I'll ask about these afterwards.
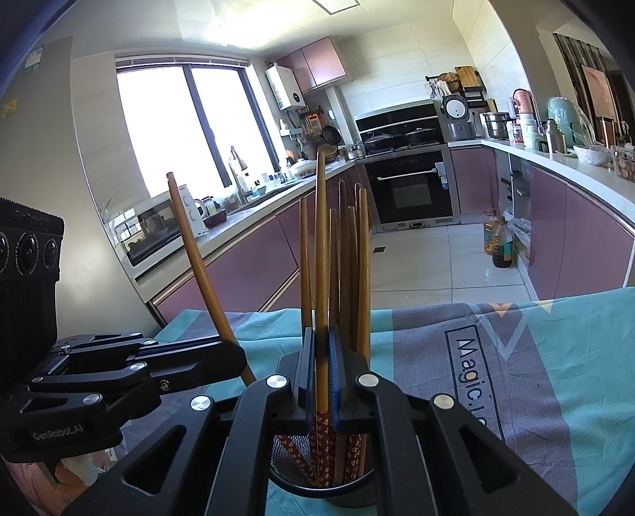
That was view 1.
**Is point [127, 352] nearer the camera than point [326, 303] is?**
Yes.

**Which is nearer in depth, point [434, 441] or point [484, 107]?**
point [434, 441]

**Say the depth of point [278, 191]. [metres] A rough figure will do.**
1.6

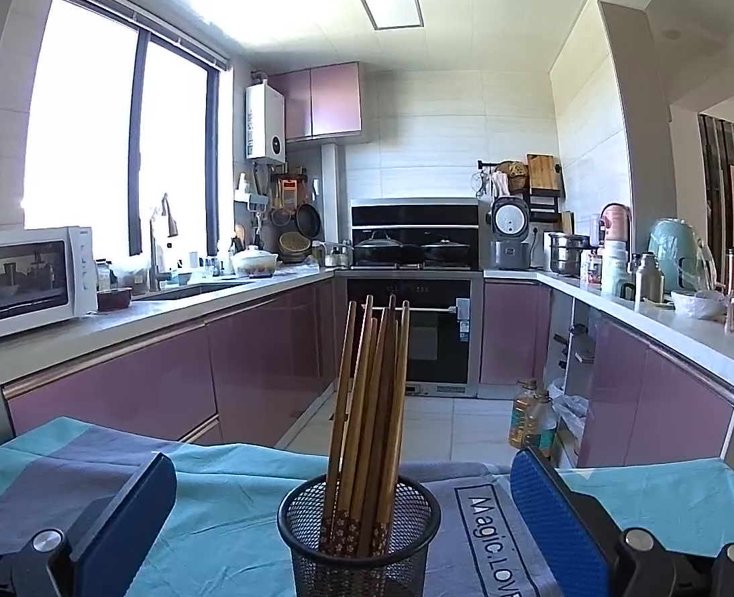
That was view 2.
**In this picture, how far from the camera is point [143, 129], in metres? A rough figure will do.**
1.8

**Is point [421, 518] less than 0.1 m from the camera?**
No.

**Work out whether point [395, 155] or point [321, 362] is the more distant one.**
point [395, 155]

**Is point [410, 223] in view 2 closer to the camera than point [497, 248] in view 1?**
No.

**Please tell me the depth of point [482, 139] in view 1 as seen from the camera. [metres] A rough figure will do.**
1.5

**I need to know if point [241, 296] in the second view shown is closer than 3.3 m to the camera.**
Yes.

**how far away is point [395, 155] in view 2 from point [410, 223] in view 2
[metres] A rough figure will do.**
0.6

